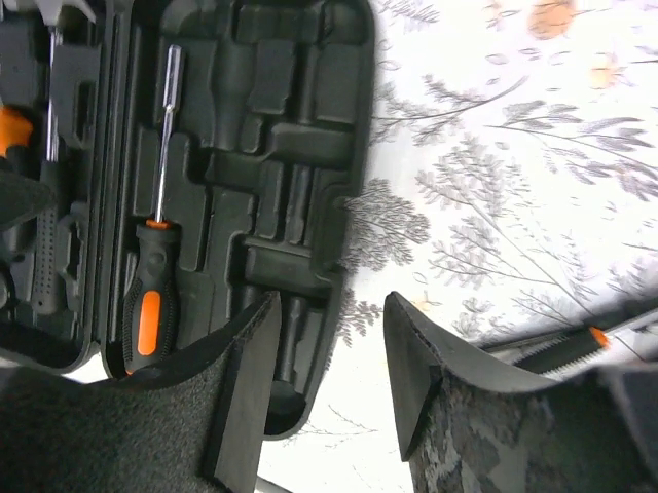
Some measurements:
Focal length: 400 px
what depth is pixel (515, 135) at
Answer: 21.0 cm
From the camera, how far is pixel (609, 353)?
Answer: 21.2 cm
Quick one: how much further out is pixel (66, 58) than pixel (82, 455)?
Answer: 20.1 cm
